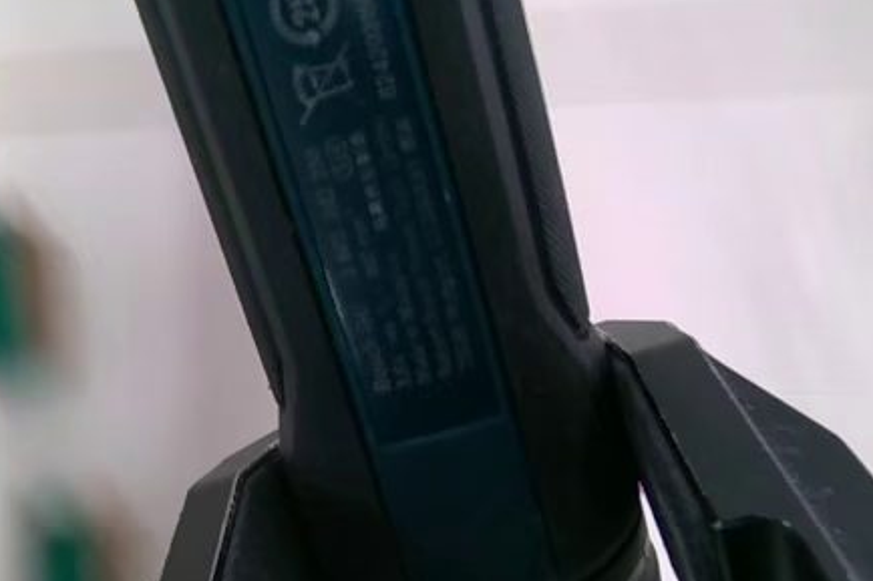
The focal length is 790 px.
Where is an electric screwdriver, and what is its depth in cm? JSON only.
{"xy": [340, 43], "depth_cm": 6.1}
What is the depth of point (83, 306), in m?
0.18
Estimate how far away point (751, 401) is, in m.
0.07
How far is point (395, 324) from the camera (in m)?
0.07
